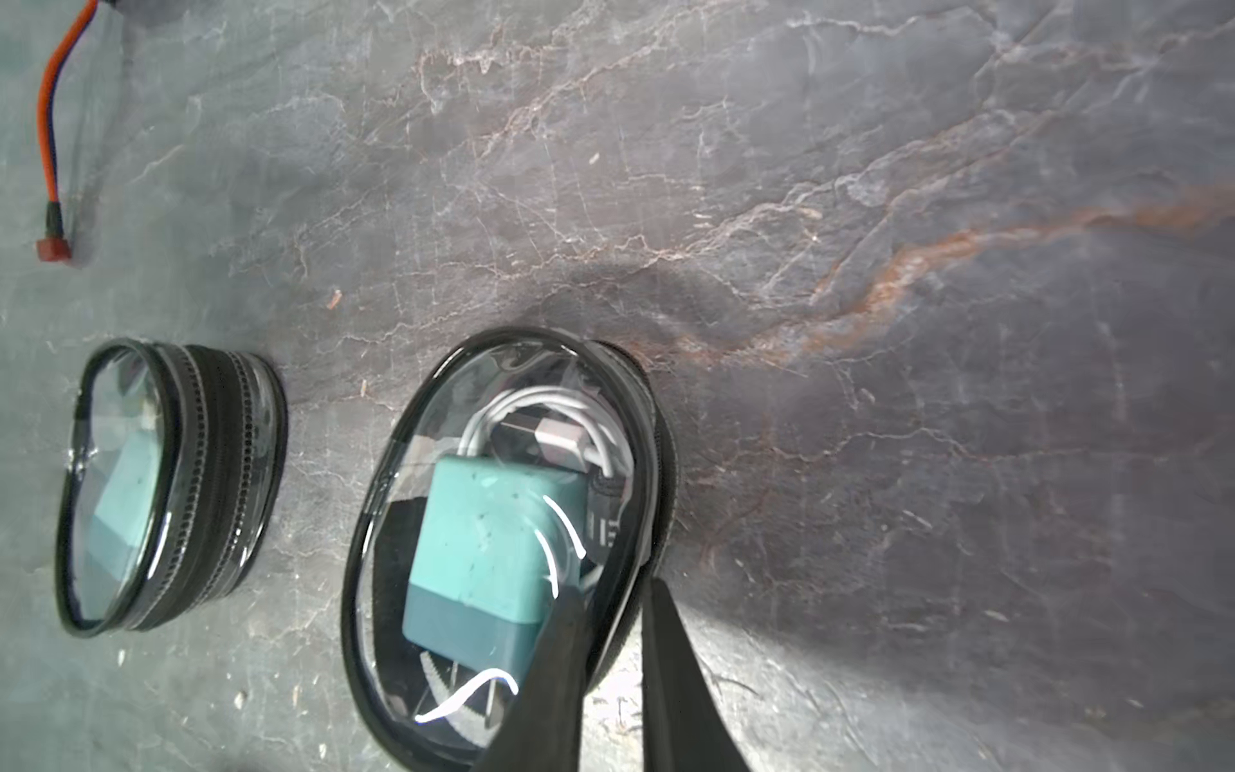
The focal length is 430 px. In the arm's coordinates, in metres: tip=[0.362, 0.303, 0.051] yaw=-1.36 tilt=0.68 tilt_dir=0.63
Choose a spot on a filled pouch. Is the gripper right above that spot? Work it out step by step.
Filled pouch: at (528, 367)
Going straight down, the gripper lands at: (609, 620)
Offset right in the image ≈ -0.024 m
Offset up in the image ≈ 0.054 m
Image right, in the arm's axes = (cos(yaw), sin(yaw)) = (cos(-1.36), sin(-1.36)) = (0.209, -0.978)
Image up, in the arm's axes = (-sin(yaw), cos(yaw)) = (0.978, 0.209)
Move = offset right * image right + offset up * image up = -0.024 * (0.209, -0.978) + 0.054 * (0.978, 0.209) = (0.048, 0.035) m
Goal = tip + move = (0.362, 0.303) + (0.048, 0.035) = (0.410, 0.338) m
Distance to move = sqrt(0.048^2 + 0.035^2) = 0.059 m
Lined up (within 0.02 m)? 0.059 >= 0.02, so no
